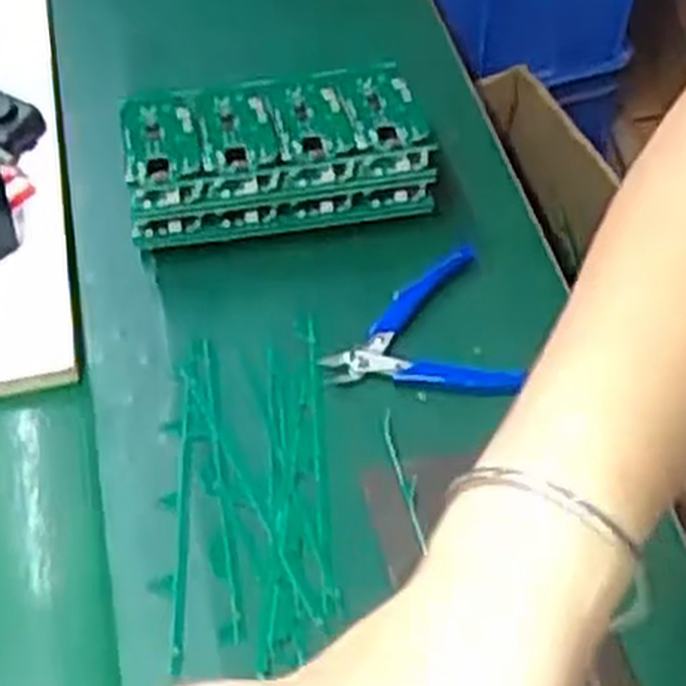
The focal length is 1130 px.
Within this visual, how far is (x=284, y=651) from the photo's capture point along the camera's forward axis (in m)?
0.557

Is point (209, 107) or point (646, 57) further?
point (646, 57)

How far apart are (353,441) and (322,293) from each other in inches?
4.25

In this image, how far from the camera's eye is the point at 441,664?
29.3 cm

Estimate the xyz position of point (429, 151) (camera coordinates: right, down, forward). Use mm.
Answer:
(52, -117, 683)

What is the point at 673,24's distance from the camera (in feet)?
4.935

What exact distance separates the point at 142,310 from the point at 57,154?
0.134 m

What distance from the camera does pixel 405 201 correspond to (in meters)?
0.703

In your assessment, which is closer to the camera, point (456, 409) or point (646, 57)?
point (456, 409)

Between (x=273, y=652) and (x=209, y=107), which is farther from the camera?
(x=209, y=107)

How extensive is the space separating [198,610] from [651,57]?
1190mm

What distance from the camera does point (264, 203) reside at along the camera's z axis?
0.682 metres

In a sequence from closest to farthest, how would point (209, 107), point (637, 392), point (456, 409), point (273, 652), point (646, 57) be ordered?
point (637, 392), point (273, 652), point (456, 409), point (209, 107), point (646, 57)

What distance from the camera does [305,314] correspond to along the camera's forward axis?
68.5cm

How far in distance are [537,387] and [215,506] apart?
0.981 feet

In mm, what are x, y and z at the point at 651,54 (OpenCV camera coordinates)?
(415, -389, 1514)

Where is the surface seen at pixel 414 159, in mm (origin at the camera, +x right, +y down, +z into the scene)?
(44, -112, 686)

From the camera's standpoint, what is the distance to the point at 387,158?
68.3cm

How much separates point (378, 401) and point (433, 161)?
15.5cm

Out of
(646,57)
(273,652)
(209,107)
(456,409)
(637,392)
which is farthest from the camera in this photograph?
(646,57)

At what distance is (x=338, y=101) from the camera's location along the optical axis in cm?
71.4

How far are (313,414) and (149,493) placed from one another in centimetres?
10.0

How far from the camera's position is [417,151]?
684 millimetres
